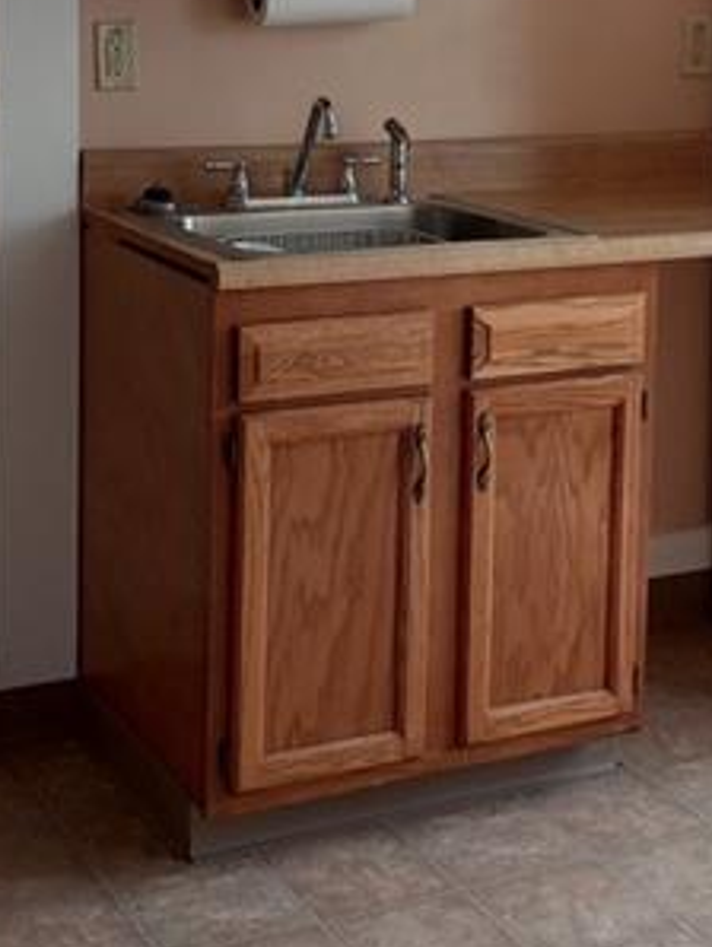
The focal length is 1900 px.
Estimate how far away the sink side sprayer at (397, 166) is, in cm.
335.5
